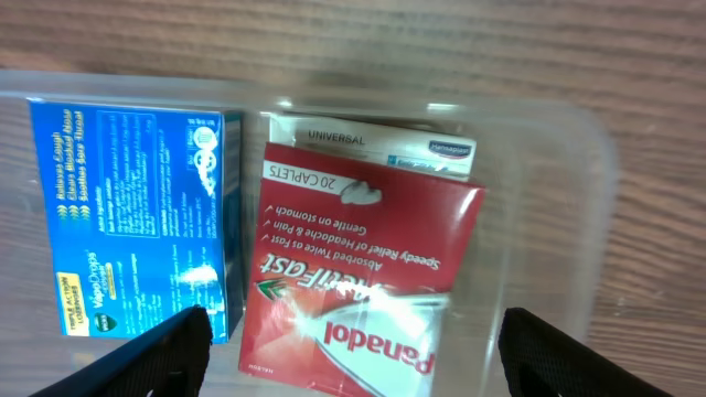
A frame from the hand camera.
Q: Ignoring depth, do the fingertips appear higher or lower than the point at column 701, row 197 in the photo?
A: lower
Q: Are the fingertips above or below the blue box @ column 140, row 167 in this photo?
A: below
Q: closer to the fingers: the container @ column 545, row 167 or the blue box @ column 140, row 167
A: the blue box
